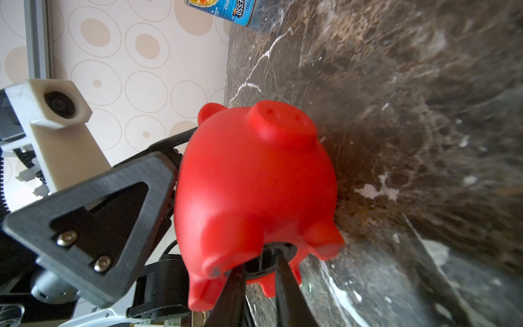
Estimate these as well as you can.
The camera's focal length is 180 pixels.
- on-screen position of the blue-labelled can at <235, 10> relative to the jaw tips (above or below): above
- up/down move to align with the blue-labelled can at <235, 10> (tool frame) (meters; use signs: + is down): -0.167
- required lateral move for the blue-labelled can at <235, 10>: left
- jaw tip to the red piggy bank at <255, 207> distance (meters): 0.039
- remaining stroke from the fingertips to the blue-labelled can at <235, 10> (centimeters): 33.5
